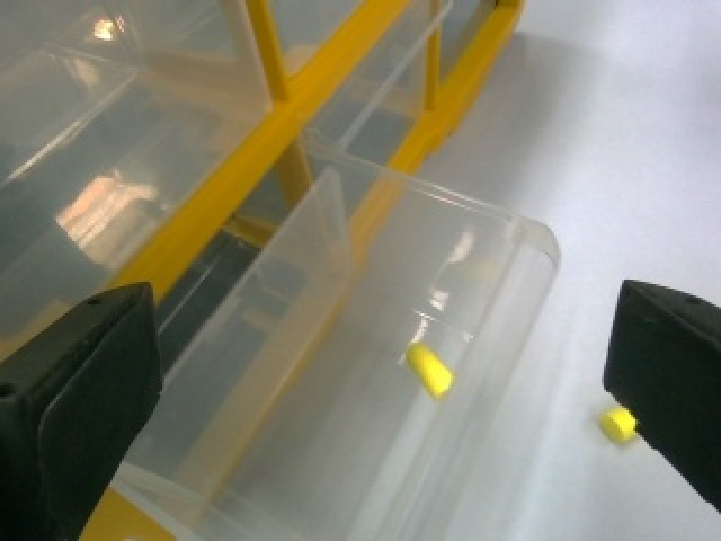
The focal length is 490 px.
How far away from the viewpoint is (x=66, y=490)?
6.0cm

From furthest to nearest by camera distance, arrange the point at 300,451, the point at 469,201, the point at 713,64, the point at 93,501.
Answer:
the point at 713,64
the point at 300,451
the point at 469,201
the point at 93,501

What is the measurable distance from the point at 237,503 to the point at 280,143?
0.15 metres

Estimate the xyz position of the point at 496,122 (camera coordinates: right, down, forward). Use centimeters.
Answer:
(8.6, -9.4, 31.5)

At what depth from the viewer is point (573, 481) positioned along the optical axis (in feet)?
0.66

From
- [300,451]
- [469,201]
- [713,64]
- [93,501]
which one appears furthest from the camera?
[713,64]

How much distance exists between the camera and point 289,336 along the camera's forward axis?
211 millimetres

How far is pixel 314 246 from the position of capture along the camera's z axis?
0.18 meters

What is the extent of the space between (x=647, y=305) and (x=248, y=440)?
176 millimetres

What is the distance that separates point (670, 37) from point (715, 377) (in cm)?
36.8

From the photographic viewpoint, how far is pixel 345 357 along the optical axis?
0.23 meters

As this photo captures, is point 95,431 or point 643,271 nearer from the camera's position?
point 95,431

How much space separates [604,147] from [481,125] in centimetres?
7.3

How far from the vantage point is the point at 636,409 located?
8.6 centimetres

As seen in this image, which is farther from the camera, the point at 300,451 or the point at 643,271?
the point at 643,271

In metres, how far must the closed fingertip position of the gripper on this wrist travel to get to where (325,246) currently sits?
0.08

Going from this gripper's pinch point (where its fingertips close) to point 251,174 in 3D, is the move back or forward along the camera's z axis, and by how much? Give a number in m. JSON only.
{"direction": "forward", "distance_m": 0.038}

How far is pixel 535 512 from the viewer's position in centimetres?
19.4

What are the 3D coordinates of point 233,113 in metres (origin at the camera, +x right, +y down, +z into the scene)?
(-0.038, -0.047, 0.143)

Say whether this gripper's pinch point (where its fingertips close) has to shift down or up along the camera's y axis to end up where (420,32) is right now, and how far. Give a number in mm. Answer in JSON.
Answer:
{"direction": "up", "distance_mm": 111}

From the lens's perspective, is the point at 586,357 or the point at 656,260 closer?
the point at 586,357

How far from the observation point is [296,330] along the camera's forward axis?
0.699 ft

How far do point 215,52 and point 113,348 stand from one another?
0.305 ft

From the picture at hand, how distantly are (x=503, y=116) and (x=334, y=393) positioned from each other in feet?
0.69

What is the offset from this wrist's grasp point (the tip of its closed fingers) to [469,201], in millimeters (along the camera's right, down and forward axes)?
(30, -27, 38)

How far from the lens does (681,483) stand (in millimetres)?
198

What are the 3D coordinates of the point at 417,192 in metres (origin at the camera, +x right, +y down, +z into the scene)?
(0.018, -0.025, 0.158)
